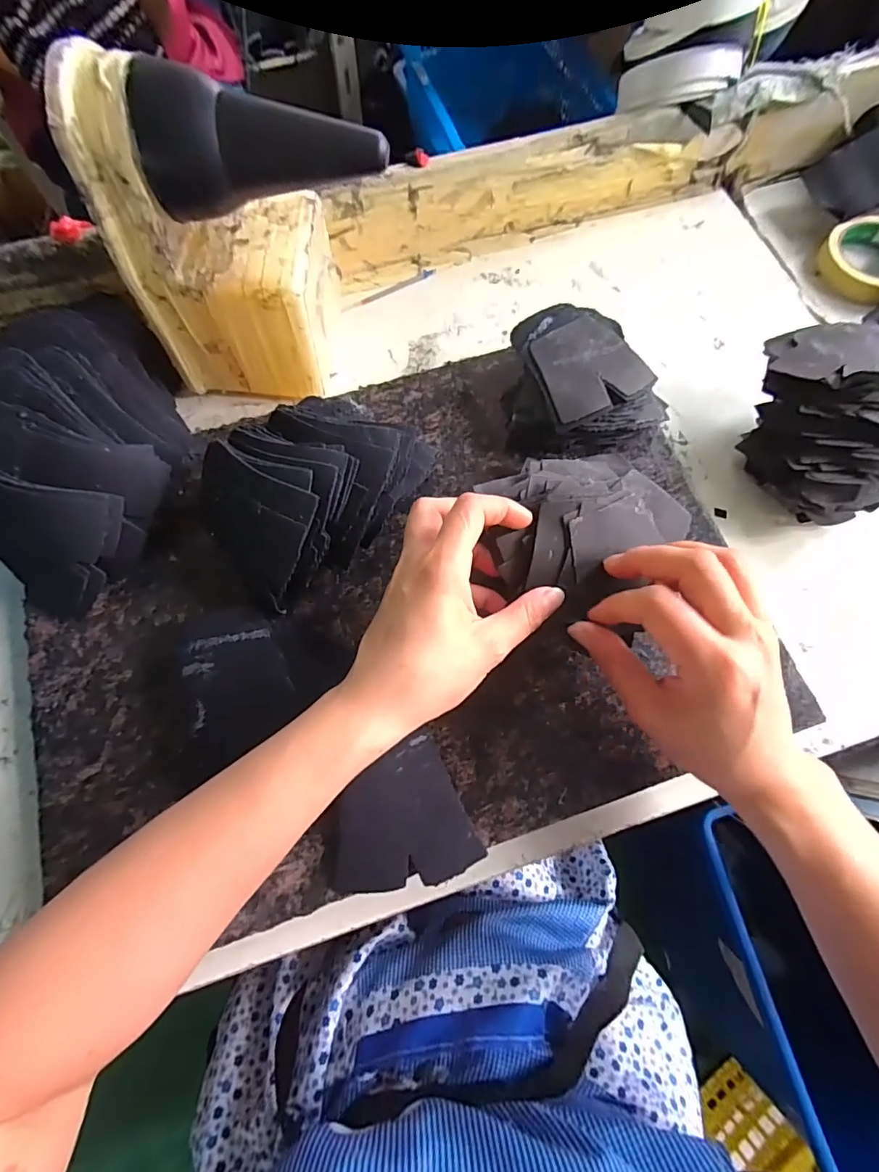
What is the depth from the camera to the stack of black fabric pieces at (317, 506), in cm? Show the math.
Edges: (234, 567), (420, 437)
Physical span across the line of sight ≈ 15.6 cm
Apparent span = √((420 − 234)² + (567 − 437)²) = 227 px
Focal length ≈ 490 px
Distance from the camera = focal length × physical span / apparent span = 490 × 15.6 / 227 = 33.7 cm
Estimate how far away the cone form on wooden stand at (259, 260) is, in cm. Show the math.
Edges: (45, 68), (388, 161)
Physical span across the line of sight ≈ 25.8 cm
Apparent span = √((388 − 45)² + (161 − 68)²) = 355 px
Distance from the camera = focal length × physical span / apparent span = 490 × 25.8 / 355 = 35.6 cm
